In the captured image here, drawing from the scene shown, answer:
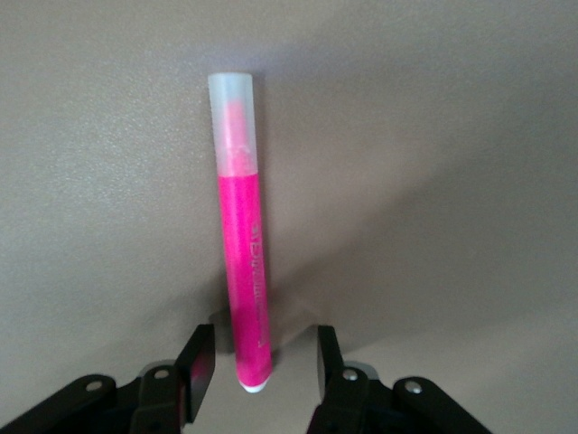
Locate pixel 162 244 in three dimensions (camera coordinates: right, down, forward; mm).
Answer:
(-54, 11, 147)

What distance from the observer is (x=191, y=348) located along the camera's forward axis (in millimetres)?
136

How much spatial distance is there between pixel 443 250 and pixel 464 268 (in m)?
0.013

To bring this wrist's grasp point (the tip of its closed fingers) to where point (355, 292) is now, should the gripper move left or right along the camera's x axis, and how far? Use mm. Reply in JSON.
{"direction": "right", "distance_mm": 39}

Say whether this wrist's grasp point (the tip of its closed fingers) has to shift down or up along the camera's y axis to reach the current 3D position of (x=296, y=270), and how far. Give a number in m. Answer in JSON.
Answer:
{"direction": "up", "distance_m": 0.037}

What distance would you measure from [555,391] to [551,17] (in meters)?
0.164

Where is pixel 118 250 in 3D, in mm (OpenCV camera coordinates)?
(-73, 14, 148)

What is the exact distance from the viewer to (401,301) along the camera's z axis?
15.4 cm

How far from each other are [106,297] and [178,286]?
3.3 centimetres

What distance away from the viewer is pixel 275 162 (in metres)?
0.137

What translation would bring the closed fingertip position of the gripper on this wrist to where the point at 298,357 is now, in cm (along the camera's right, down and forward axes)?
(1.4, 0.5, -0.2)

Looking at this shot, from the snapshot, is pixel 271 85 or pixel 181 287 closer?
pixel 271 85

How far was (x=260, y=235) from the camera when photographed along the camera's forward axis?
139 mm

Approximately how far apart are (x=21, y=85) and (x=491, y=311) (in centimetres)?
21.3

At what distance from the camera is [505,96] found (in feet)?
0.425

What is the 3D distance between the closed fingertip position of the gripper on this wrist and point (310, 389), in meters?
0.030

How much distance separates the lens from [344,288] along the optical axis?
0.152 metres

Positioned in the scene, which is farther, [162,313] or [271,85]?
[162,313]

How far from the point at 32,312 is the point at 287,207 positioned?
125 mm

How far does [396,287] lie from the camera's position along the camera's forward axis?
152 millimetres

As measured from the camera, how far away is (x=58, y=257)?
149 mm

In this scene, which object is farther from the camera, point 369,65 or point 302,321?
point 302,321

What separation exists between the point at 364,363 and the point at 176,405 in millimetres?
94

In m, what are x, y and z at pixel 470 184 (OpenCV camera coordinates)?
(0.071, -0.013, 0.139)

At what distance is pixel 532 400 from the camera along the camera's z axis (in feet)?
0.554
